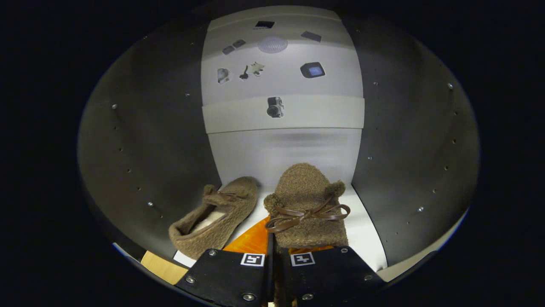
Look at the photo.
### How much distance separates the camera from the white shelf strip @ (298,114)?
roughly 10.0 in

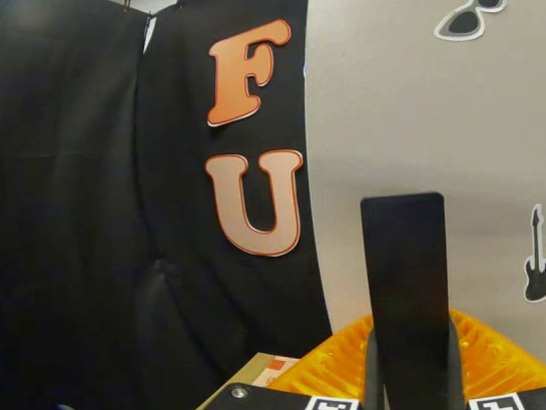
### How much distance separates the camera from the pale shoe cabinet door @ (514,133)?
roughly 5.1 in

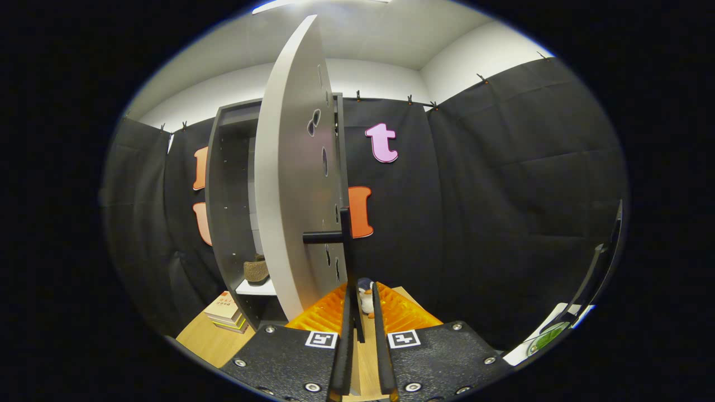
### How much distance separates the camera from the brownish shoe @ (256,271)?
roughly 16.5 in

